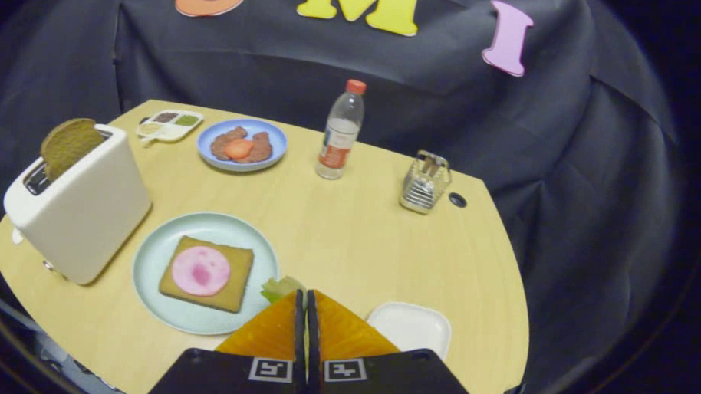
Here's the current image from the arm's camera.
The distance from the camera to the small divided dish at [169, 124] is 481 mm.
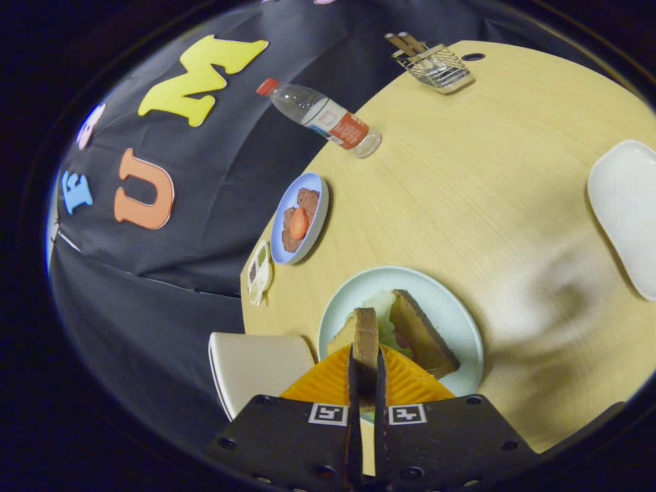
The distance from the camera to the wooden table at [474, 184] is 184 mm.
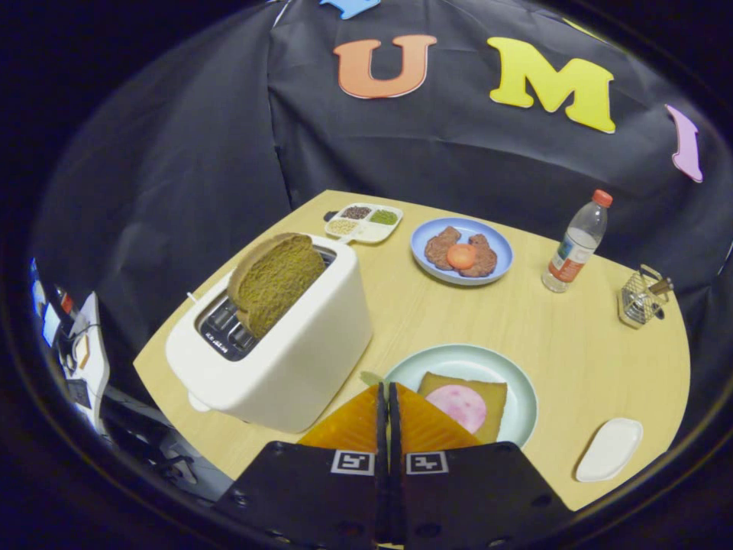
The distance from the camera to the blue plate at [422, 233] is 495 mm.
